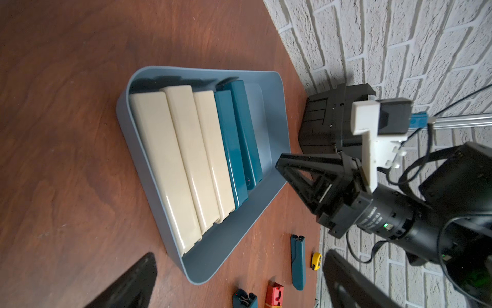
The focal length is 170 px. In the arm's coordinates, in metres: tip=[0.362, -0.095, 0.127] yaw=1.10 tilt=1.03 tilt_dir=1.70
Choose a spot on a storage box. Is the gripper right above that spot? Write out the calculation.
Storage box: pixel (200, 262)
Spot straight below the gripper: (162, 225)
Gap right in the picture ≈ 0.048 m
Gap up in the picture ≈ -0.051 m
Picture right, in the arm's axes = (cos(yaw), sin(yaw)) = (cos(1.10), sin(1.10)) = (0.454, 0.891)
Picture up, in the arm's axes = (-sin(yaw), cos(yaw)) = (-0.891, 0.454)
Move = gap right × picture right + gap up × picture up = 0.048 × (0.454, 0.891) + (-0.051) × (-0.891, 0.454) = (0.067, 0.020) m
New position = tip + move = (0.362, -0.095) + (0.067, 0.020) = (0.429, -0.075) m
Length of the move = √(0.067² + 0.020²) = 0.070 m
Lined up (within 0.02 m)? 0.070 ≥ 0.02, so no
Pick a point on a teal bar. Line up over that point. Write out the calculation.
Teal bar: pixel (223, 95)
Spot straight below the gripper: (162, 225)
Gap right in the picture ≈ 0.065 m
Gap up in the picture ≈ 0.121 m
Picture right, in the arm's axes = (cos(yaw), sin(yaw)) = (cos(1.10), sin(1.10)) = (0.454, 0.891)
Picture up, in the arm's axes = (-sin(yaw), cos(yaw)) = (-0.891, 0.454)
Move = gap right × picture right + gap up × picture up = 0.065 × (0.454, 0.891) + 0.121 × (-0.891, 0.454) = (-0.078, 0.113) m
New position = tip + move = (0.362, -0.095) + (-0.078, 0.113) = (0.284, 0.018) m
Length of the move = √((-0.078)² + 0.113²) = 0.137 m
Lined up already (within 0.02 m)? 0.137 ≥ 0.02, so no
